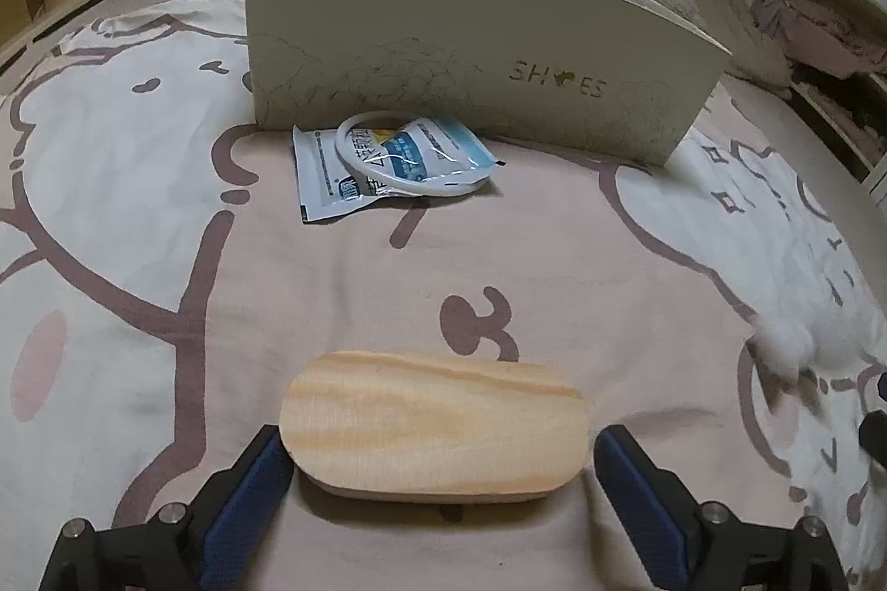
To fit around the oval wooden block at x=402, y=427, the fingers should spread 4 centimetres.
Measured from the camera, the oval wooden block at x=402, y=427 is 10 centimetres away.
